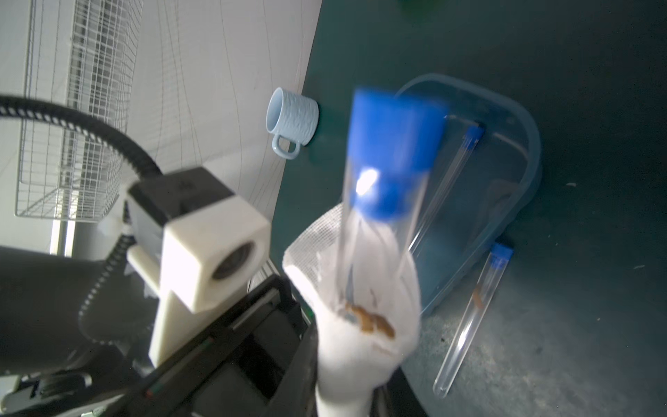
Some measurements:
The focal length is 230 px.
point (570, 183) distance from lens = 19.0 cm
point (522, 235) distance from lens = 21.0 cm
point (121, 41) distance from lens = 42.3 cm
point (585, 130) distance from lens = 18.8 cm
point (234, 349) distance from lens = 9.7 cm
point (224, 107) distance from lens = 54.6 cm
